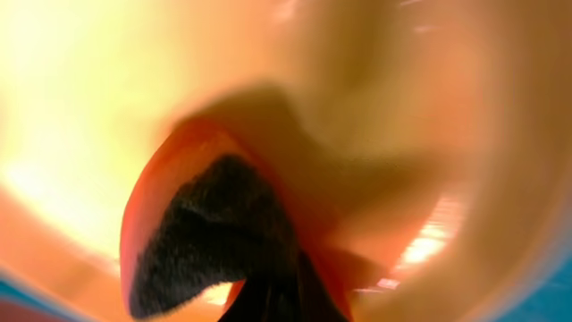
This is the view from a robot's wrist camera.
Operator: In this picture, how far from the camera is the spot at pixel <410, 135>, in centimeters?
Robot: About 8.0 cm from the camera.
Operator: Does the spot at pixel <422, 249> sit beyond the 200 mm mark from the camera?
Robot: no
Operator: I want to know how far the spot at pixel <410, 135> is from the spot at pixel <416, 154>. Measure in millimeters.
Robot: Around 7 mm.
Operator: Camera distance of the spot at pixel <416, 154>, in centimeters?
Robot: 8.2 cm, roughly.
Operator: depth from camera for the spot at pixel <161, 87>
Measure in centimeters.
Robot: 8.4 cm or so.
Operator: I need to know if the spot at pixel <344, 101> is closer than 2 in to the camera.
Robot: no
